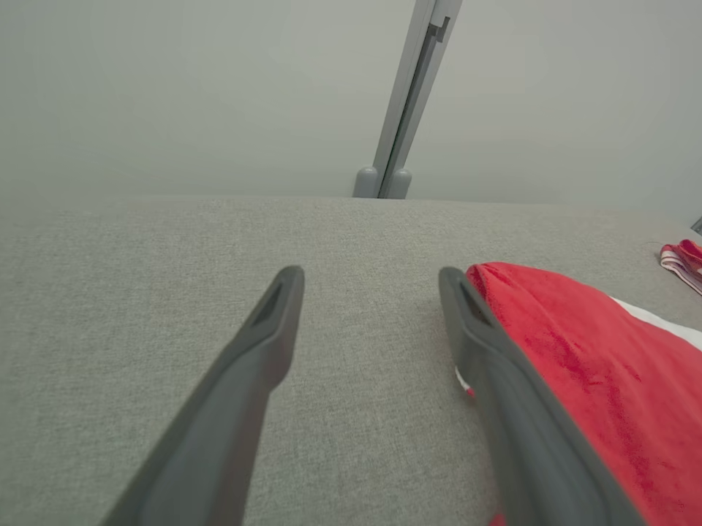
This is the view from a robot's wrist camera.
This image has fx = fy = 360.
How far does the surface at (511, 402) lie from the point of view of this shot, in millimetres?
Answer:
63 millimetres.
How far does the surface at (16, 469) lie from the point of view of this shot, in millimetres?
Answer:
172 millimetres.
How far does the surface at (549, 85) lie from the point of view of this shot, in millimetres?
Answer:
590 millimetres.
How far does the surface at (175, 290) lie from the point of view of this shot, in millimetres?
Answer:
256 millimetres.
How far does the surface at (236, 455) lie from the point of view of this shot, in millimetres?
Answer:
65 millimetres.
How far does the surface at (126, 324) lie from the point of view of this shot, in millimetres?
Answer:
232 millimetres.
